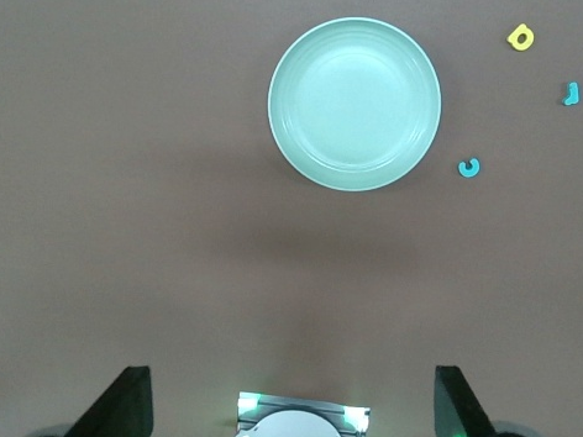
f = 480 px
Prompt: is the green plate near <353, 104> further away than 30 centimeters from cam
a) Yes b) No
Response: a)

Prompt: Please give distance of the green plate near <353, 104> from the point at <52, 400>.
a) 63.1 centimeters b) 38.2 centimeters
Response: a)

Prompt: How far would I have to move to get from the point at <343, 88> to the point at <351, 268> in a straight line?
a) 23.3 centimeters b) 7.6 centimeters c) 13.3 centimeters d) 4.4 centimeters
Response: a)

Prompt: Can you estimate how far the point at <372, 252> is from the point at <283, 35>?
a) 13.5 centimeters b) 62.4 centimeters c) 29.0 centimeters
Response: c)

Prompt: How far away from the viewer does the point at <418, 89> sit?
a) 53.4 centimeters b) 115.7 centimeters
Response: a)

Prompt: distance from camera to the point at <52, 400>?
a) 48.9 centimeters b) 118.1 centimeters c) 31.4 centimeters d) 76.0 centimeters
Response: d)

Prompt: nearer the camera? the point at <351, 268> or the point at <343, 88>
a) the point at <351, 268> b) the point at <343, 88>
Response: b)

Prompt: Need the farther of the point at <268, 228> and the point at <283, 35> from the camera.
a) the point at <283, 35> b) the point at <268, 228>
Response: b)

